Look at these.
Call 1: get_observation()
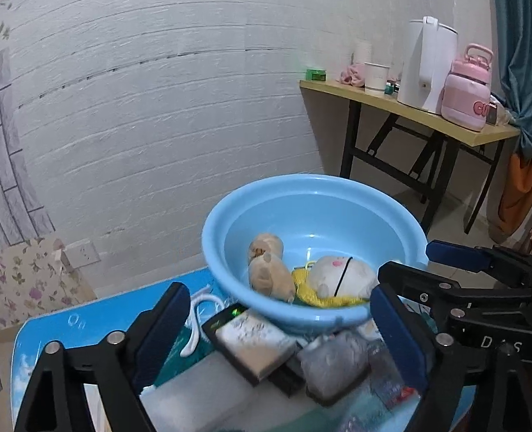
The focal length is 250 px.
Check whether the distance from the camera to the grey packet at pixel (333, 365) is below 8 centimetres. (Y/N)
N
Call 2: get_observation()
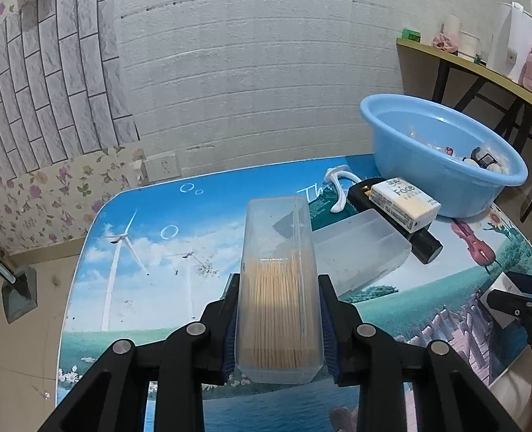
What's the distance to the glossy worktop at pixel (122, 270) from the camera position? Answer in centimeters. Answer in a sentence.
The glossy worktop at pixel (122, 270) is at a depth of 22.4 centimetres.
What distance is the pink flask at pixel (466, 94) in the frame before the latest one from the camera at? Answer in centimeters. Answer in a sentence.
The distance from the camera to the pink flask at pixel (466, 94) in the frame before the latest one is 31.0 centimetres.
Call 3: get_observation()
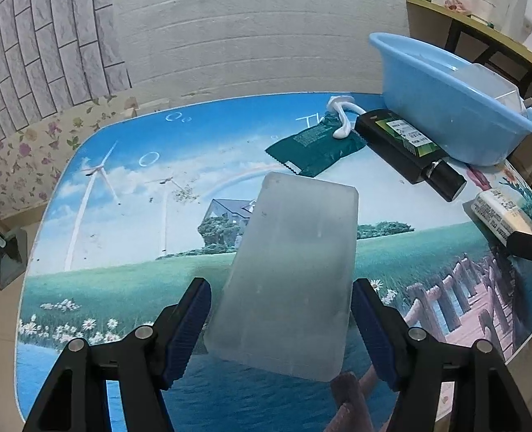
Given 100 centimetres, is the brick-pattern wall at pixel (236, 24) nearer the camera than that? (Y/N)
Y
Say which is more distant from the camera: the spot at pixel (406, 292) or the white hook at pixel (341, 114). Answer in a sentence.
As for the spot at pixel (406, 292) and the white hook at pixel (341, 114), the farther away is the white hook at pixel (341, 114).
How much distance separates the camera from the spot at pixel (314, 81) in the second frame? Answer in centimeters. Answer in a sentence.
The distance between the lens and the spot at pixel (314, 81) in the second frame is 69.9 centimetres.
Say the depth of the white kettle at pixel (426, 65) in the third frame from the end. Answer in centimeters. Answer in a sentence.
The range from the camera to the white kettle at pixel (426, 65) in the third frame from the end is 34.1 centimetres.
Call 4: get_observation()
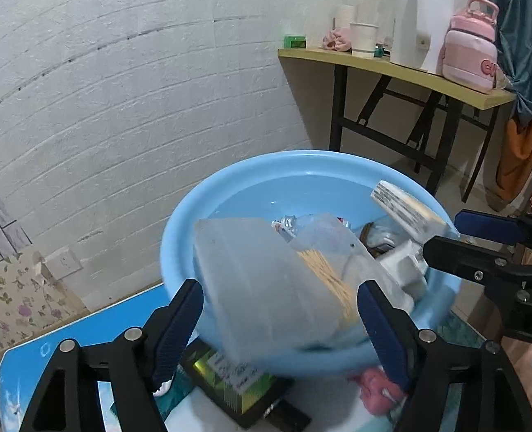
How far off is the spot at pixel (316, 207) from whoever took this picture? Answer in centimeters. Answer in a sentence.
Relative to the camera, the spot at pixel (316, 207) sits at a depth of 30.5 centimetres.
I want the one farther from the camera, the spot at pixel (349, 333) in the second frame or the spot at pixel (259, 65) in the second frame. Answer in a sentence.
For the spot at pixel (349, 333) in the second frame versus the spot at pixel (259, 65) in the second frame, the deeper object is the spot at pixel (259, 65) in the second frame.
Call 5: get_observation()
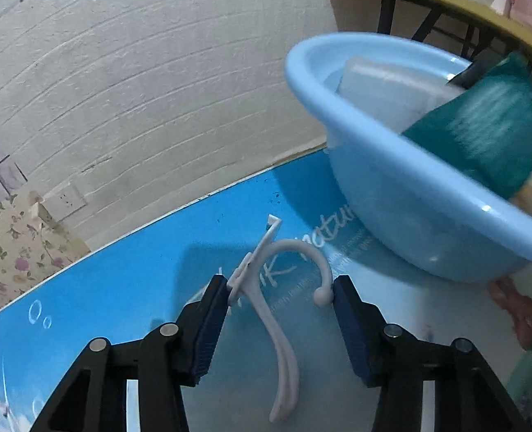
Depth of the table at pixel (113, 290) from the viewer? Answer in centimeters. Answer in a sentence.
The z-distance from the camera to the table at pixel (113, 290) is 14.5 centimetres.
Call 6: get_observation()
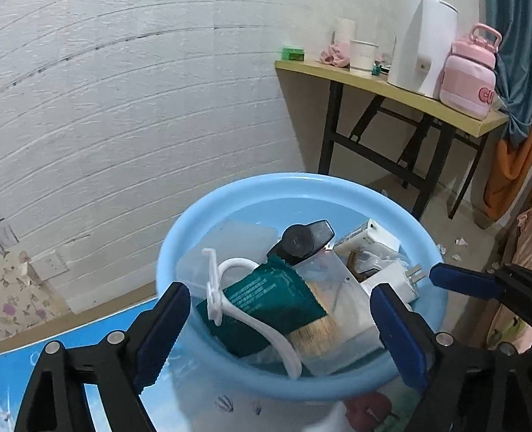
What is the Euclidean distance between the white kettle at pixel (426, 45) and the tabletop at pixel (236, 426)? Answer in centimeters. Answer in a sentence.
Measured point to point, the white kettle at pixel (426, 45) and the tabletop at pixel (236, 426) are 56.8 centimetres apart.
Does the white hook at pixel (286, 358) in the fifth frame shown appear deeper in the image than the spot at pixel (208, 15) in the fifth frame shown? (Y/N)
N
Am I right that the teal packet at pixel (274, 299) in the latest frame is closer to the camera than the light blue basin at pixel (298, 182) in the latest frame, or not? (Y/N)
Y
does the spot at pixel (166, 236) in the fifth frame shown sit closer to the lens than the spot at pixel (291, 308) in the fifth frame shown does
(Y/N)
N
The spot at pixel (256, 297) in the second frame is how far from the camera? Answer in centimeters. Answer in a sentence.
The spot at pixel (256, 297) in the second frame sits 9.2 centimetres from the camera.
